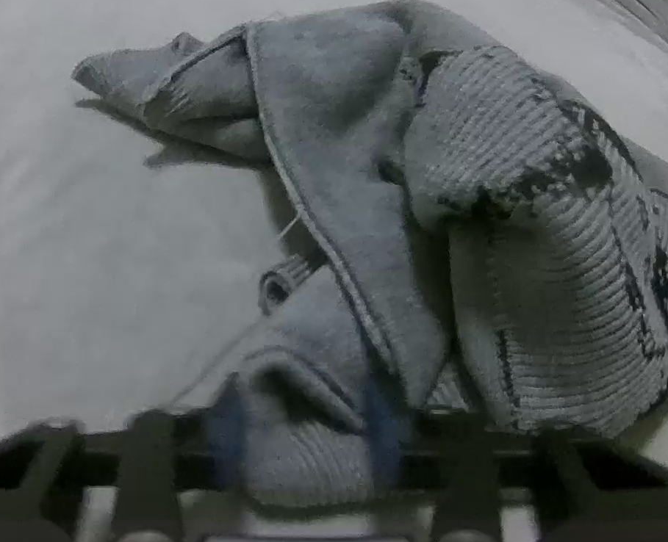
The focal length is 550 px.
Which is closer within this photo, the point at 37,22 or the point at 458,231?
the point at 458,231

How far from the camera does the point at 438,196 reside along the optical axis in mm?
130

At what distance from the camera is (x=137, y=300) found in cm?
15.0

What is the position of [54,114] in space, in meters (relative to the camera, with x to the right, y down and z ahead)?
(-0.111, -0.062, 0.191)

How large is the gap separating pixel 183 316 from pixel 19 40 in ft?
0.601

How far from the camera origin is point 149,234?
0.546 feet

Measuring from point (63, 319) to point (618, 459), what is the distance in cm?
13.7

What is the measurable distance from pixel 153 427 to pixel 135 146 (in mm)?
132

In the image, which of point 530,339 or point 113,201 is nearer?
point 530,339

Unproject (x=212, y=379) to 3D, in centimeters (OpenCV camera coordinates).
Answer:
(-3.2, 2.9, 14.2)

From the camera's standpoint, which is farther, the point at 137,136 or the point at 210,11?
the point at 210,11

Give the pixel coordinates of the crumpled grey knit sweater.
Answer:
[495, 208]

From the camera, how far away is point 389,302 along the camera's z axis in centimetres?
13.9

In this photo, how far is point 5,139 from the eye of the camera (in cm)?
17.5

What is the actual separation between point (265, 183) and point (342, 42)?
5.9 centimetres

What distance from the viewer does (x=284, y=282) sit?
15.9cm

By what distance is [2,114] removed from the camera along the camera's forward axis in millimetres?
183

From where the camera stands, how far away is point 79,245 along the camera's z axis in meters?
0.155
